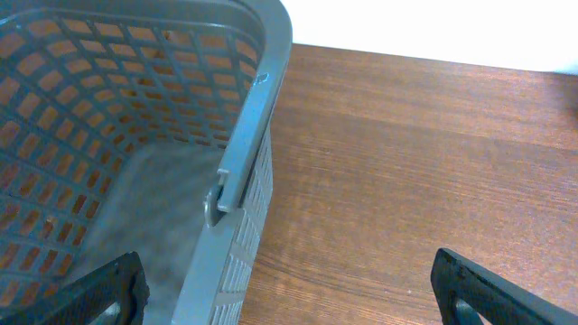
The fingertips would draw even with the grey lattice plastic basket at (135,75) after a forward move of 11.1 inches.
The side-to-side move that centers the gripper on the grey lattice plastic basket is 7.1 inches to the left.
